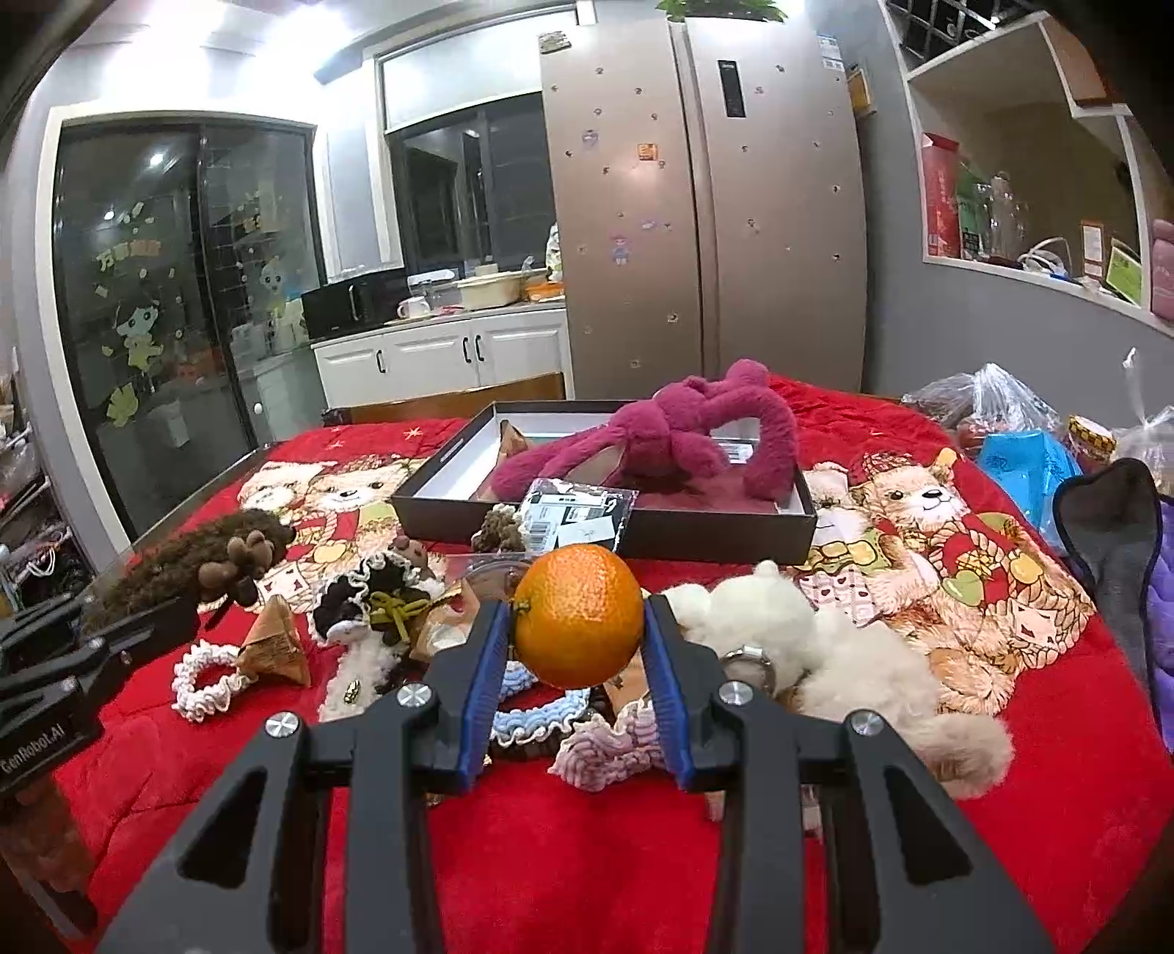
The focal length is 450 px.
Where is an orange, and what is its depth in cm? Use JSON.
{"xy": [577, 615], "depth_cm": 10.4}
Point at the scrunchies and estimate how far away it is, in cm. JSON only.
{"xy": [537, 716], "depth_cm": 18.6}
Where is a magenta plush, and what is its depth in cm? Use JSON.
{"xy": [660, 441], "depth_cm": 34.2}
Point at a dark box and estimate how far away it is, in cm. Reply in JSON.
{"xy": [726, 530], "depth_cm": 27.8}
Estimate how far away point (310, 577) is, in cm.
31.4
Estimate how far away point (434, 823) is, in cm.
15.0
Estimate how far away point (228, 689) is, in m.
0.198
